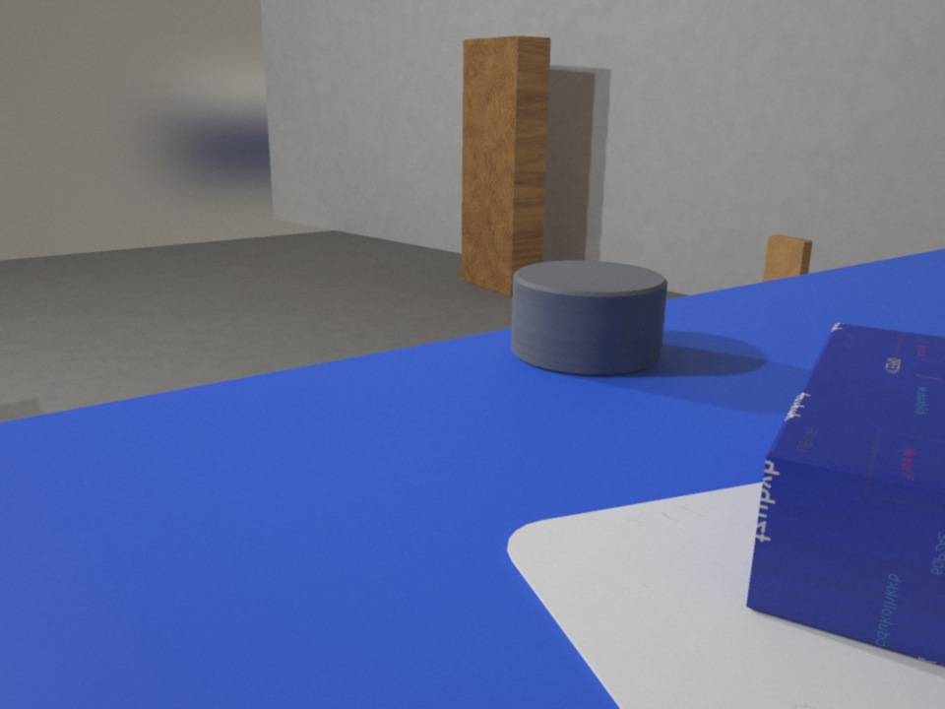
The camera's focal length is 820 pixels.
Question: Which has the larger depth value, the cylinder at pixel (588, 317) or the surface at (68, 505)?
Answer: the cylinder at pixel (588, 317)

Question: The surface at (83, 389) vs the surface at (899, 605), which is nearer the lens?
Answer: the surface at (899, 605)

Question: which is deeper the surface at (869, 487) or the surface at (423, 359)
Answer: the surface at (423, 359)

Question: Depth to the surface at (645, 271), please.
Answer: 0.253 m

Question: Would you say the surface at (860, 417) sits under 0.2 m away from the camera? Yes or no?
Answer: yes

